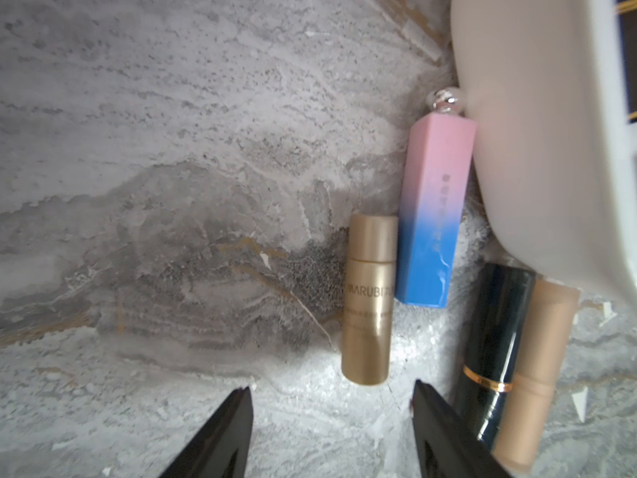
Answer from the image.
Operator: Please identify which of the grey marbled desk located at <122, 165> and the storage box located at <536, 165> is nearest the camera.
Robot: storage box
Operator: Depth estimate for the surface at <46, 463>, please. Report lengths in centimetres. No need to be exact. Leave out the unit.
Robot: 11
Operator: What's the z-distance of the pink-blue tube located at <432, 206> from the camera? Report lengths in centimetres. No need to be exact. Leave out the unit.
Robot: 10
